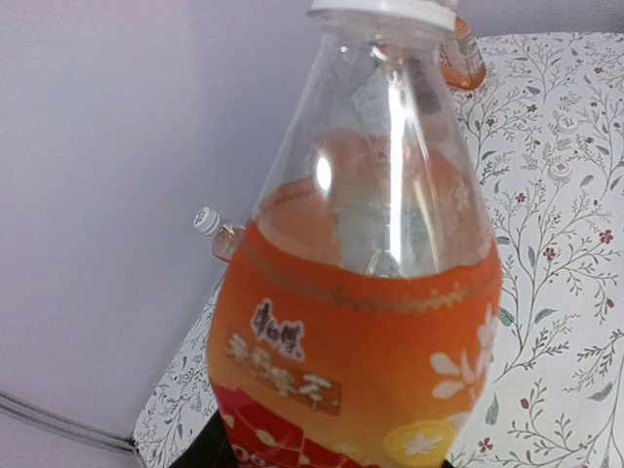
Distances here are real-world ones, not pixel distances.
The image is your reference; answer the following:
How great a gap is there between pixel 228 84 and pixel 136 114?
0.194m

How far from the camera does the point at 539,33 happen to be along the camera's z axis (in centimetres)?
49.1

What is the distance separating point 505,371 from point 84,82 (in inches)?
27.73

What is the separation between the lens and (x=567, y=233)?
0.298m

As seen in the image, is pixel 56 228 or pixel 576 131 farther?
pixel 56 228

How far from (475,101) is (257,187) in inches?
18.05

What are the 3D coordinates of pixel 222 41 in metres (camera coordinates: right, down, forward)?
(-0.171, -0.374, 0.573)

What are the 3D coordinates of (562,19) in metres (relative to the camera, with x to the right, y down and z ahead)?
(0.536, -0.445, 0.463)

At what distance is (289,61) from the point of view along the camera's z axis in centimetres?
68.2

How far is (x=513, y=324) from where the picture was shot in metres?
0.291

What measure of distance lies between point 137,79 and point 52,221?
0.283 m

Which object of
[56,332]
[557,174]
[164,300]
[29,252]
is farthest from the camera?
[164,300]

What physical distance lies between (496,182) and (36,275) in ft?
2.367

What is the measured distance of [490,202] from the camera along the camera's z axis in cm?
38.5

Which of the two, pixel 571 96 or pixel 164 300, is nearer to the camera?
pixel 571 96

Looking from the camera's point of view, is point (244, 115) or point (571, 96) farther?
point (244, 115)

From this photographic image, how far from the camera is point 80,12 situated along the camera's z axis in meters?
0.388

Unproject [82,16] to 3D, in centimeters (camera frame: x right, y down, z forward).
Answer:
(-38.5, -36.4, 39.3)

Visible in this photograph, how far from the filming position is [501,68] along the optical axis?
505mm

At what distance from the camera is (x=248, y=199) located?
67.8 cm

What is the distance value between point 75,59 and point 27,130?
140mm

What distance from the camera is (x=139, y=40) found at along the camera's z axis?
47.2cm

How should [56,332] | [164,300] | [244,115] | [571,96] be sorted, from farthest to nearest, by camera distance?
[244,115]
[164,300]
[56,332]
[571,96]
